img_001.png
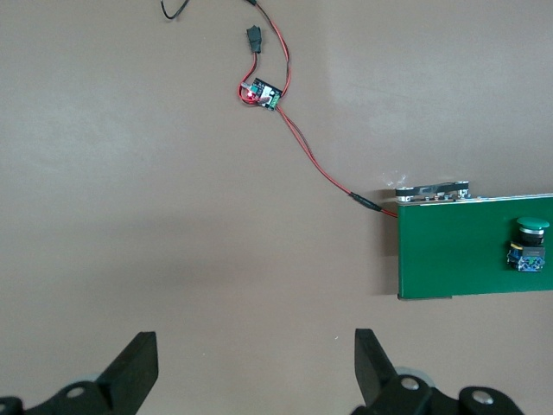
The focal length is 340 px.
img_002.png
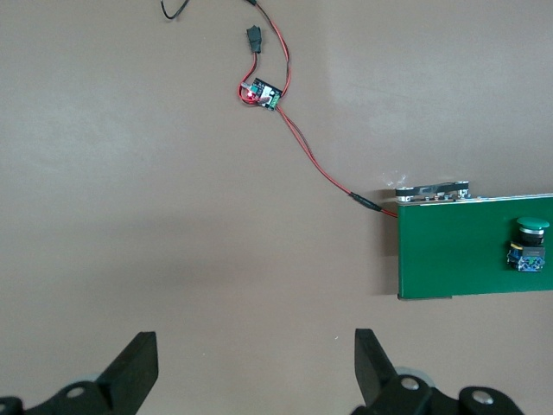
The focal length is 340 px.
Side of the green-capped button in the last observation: right.
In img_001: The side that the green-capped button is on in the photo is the right.
